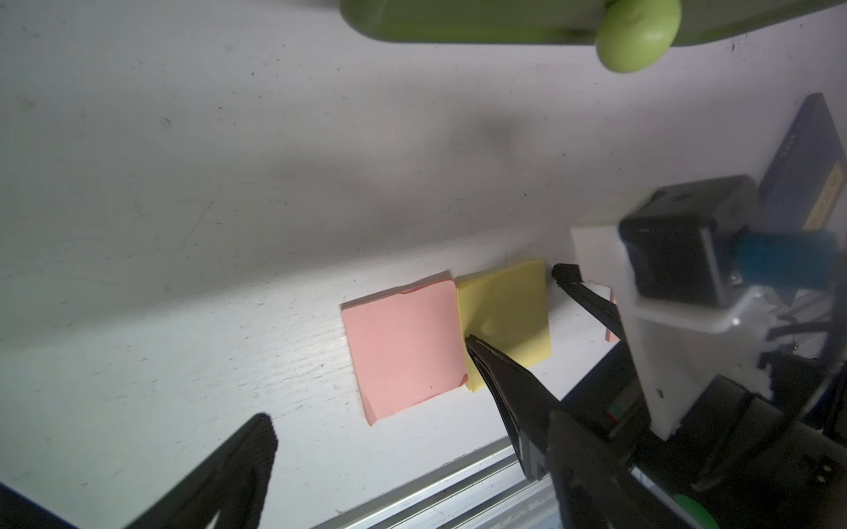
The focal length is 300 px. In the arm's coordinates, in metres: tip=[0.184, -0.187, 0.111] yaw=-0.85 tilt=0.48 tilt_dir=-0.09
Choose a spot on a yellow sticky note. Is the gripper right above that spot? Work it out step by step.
Yellow sticky note: at (501, 298)
Spot straight below the gripper: (363, 322)
Gap right in the image ≈ 0.104 m
Gap up in the image ≈ 0.005 m
Image right, in the arm's axes = (cos(yaw), sin(yaw)) = (cos(-0.85), sin(-0.85)) = (0.660, -0.751)
Image up, in the arm's axes = (-sin(yaw), cos(yaw)) = (0.751, 0.660)
Move = gap right × image right + gap up × image up = 0.104 × (0.660, -0.751) + 0.005 × (0.751, 0.660) = (0.072, -0.075) m
Target = tip + move = (0.184, -0.187) + (0.072, -0.075) = (0.256, -0.262) m
Distance to move = √(0.072² + (-0.075)²) = 0.104 m
Lined up (within 0.02 m)? 0.104 ≥ 0.02, so no
